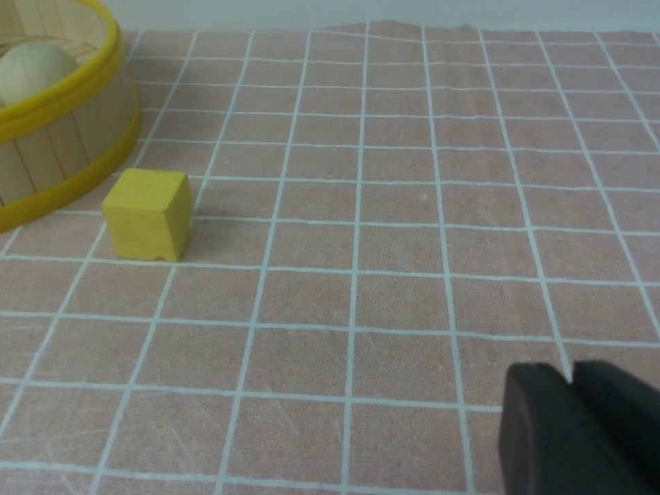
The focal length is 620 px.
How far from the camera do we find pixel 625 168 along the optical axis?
38.8 centimetres

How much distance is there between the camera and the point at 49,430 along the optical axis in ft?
0.851

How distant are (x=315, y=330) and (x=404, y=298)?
4.8cm

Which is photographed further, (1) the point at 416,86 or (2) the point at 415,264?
(1) the point at 416,86

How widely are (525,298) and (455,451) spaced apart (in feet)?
0.311

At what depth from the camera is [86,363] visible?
286 millimetres

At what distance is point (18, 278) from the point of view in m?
0.329

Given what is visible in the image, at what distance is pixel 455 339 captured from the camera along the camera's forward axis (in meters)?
0.290

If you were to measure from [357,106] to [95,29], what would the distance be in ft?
0.613

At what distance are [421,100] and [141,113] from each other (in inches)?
7.96

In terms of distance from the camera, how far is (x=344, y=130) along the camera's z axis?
428mm

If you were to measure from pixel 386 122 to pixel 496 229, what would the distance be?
4.97 inches

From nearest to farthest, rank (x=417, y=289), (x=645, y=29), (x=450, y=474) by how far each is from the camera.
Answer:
(x=450, y=474)
(x=417, y=289)
(x=645, y=29)

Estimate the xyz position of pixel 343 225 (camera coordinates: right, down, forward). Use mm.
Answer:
(8, -13, 354)

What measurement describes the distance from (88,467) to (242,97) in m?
0.299

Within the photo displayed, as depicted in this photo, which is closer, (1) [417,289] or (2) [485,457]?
(2) [485,457]

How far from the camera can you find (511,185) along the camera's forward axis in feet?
1.239

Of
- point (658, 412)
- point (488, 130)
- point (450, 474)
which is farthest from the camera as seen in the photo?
point (488, 130)

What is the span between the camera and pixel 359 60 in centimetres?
50.3

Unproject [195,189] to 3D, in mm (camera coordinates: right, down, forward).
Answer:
(-83, -36, 384)

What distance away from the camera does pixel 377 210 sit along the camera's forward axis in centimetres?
36.3

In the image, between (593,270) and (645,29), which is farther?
(645,29)

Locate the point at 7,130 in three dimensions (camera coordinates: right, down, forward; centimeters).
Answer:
(-17.1, -6.2, 32.8)
